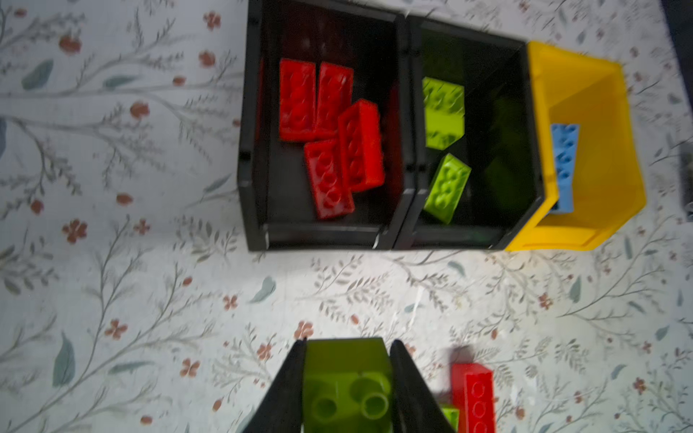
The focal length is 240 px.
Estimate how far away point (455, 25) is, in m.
0.20
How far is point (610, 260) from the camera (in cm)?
31.3
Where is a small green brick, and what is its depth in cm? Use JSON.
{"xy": [453, 172], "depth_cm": 25.9}
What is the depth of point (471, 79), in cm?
25.5
